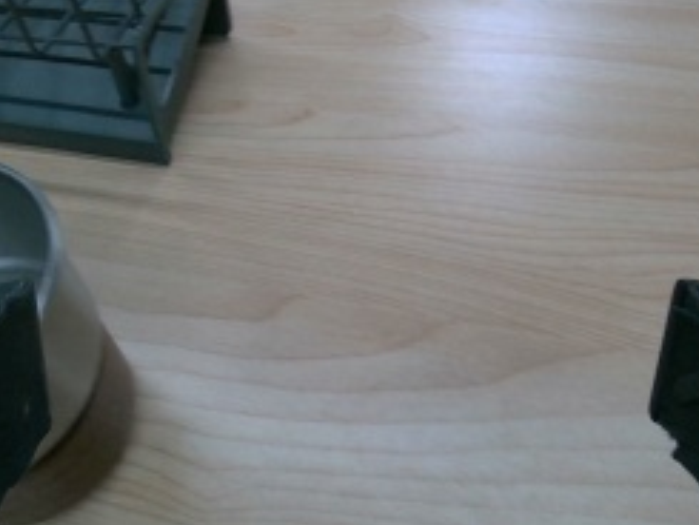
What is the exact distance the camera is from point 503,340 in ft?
0.706

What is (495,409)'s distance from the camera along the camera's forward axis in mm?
201

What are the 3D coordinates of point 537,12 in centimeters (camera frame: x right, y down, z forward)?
(9.4, -12.5, 31.9)

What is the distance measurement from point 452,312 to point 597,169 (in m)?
0.092

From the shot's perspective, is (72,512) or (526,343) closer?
(72,512)

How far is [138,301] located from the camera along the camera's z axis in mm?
224

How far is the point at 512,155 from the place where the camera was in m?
0.263

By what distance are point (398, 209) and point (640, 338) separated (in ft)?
0.315

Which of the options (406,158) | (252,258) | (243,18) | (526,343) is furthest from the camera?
(243,18)

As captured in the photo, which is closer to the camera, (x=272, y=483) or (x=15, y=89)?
(x=272, y=483)

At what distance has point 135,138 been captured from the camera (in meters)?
0.254

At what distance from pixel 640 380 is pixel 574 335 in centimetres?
2.4

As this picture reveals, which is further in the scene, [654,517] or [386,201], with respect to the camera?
[386,201]

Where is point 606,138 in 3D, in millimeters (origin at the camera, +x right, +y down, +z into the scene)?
(107, -52, 269)

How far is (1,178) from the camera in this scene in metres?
0.148

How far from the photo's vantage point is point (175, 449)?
0.632ft

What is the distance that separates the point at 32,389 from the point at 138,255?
16.3cm

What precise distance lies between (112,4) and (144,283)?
145 millimetres

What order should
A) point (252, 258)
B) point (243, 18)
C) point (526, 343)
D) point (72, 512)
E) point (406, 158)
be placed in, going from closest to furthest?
1. point (72, 512)
2. point (526, 343)
3. point (252, 258)
4. point (406, 158)
5. point (243, 18)

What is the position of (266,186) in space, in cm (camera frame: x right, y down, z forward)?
(-3.5, -3.1, 25.5)

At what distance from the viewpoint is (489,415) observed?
0.656 feet

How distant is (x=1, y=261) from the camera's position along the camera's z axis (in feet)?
0.552

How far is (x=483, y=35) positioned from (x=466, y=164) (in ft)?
0.288
